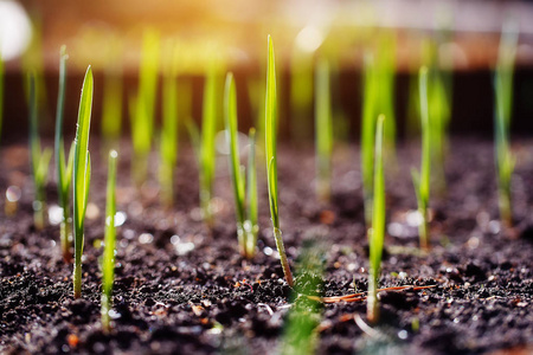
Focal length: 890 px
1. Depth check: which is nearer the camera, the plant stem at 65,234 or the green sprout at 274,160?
green sprout
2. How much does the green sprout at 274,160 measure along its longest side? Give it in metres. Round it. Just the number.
0.08
